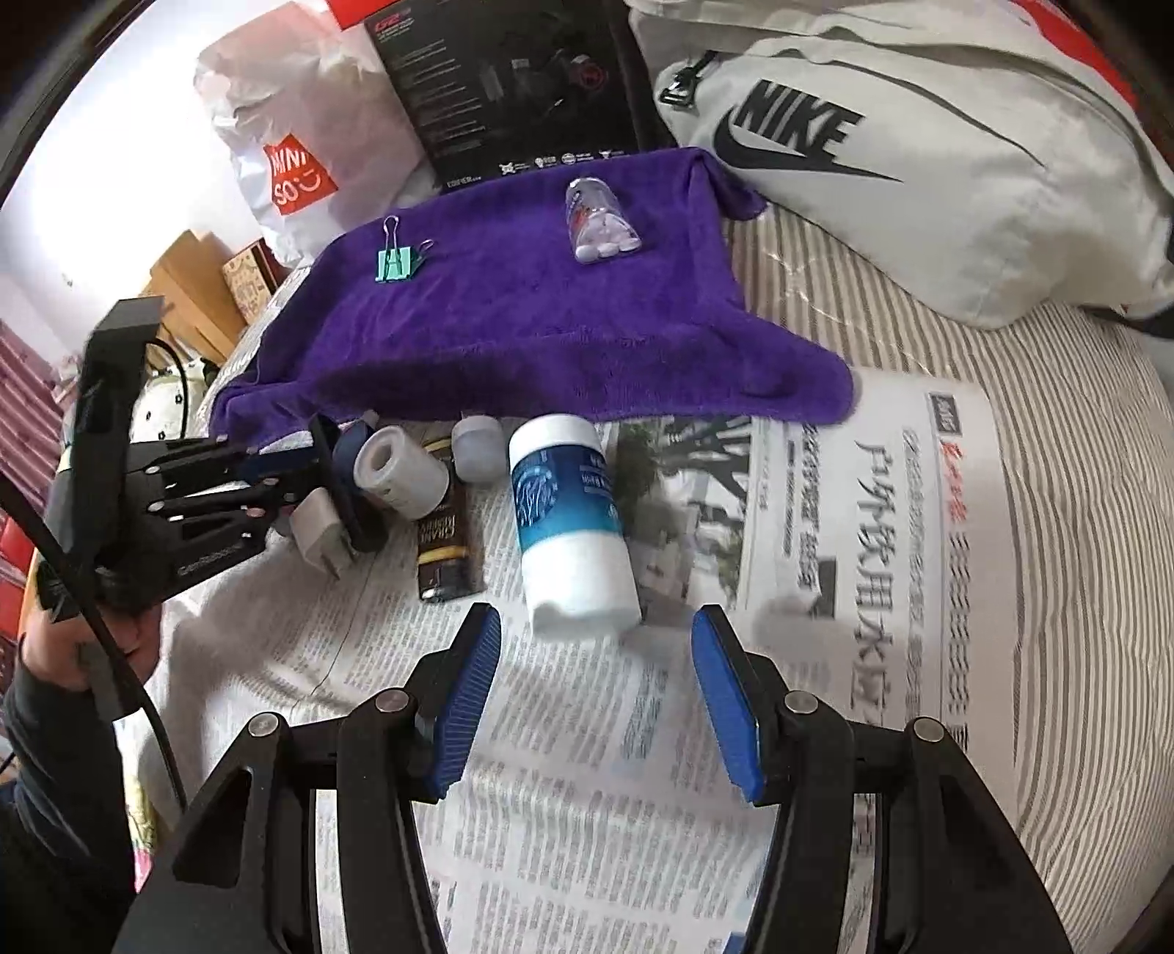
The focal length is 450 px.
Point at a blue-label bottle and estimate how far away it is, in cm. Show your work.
Location: (569, 514)
Opposite edges: (546, 416), (589, 638)
Apparent span = sqrt((589 - 546)^2 + (638 - 416)^2) = 226 px
Real span: about 7.9 cm
Depth = focal length * real span / apparent span = 450 * 7.9 / 226 = 15.7 cm
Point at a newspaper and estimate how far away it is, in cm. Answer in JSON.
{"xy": [865, 514], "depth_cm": 14.9}
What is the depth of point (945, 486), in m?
0.141
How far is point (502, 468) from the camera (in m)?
0.194
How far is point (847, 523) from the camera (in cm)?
15.0
